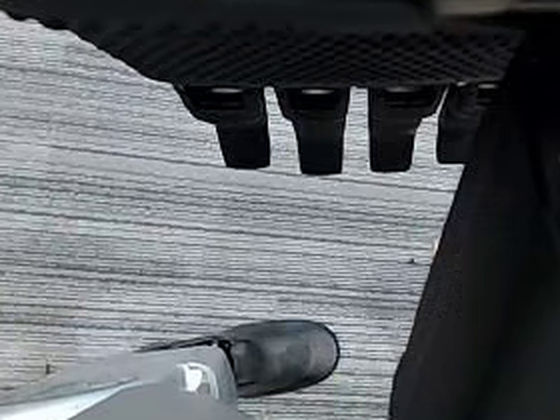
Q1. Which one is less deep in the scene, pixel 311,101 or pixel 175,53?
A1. Pixel 175,53

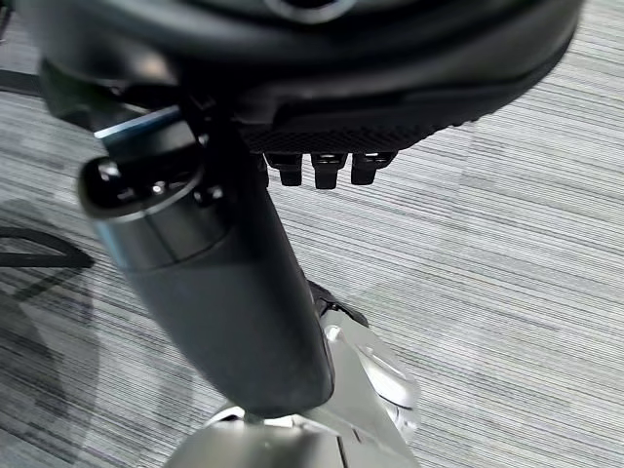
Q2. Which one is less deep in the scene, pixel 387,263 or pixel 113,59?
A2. Pixel 113,59

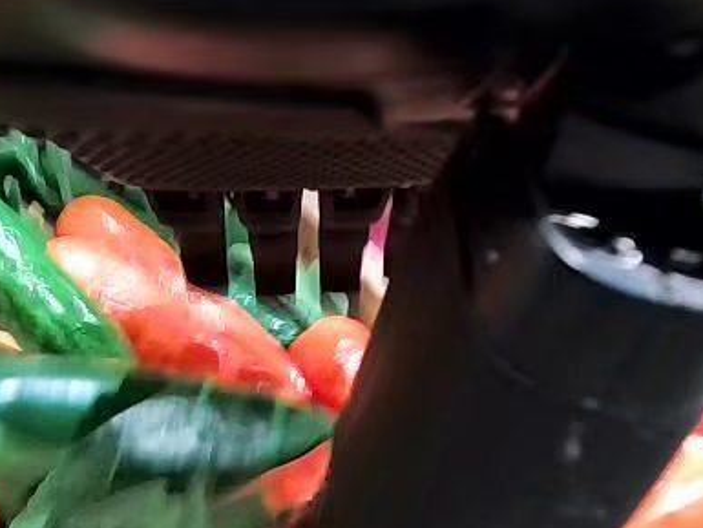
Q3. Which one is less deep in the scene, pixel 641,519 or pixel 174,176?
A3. Pixel 174,176

